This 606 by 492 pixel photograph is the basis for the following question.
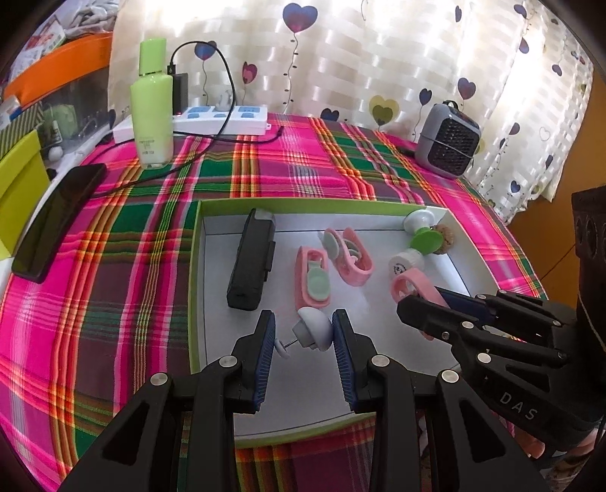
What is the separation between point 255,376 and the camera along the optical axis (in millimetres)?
72

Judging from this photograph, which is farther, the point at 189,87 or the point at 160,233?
the point at 189,87

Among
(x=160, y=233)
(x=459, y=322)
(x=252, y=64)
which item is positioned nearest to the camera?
(x=459, y=322)

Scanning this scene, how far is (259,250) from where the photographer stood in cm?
14.0

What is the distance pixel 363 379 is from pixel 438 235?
0.164 m

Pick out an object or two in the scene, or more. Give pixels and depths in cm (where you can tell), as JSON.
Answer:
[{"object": "power strip", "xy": [219, 117], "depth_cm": 27.5}, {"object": "small heater", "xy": [448, 145], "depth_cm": 31.1}, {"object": "phone", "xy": [57, 223]}, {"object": "white tray", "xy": [297, 395], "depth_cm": 11.6}, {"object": "black box", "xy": [251, 260], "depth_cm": 13.4}, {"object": "green bottle", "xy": [151, 110], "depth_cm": 16.3}]

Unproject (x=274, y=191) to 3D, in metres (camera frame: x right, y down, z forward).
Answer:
(-0.027, -0.064, 0.220)

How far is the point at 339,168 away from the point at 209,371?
26.9 cm

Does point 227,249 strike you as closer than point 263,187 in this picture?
Yes

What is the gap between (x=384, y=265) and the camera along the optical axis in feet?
0.619

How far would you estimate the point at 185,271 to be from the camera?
0.149m

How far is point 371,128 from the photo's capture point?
1.542ft

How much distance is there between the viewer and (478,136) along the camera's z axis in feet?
0.937

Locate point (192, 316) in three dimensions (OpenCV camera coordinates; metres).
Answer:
(-0.053, 0.028, 0.101)

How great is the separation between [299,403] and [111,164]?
33.9cm

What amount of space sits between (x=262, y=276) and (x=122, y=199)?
179 mm

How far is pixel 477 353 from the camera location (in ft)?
0.257

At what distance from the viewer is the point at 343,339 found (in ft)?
0.305
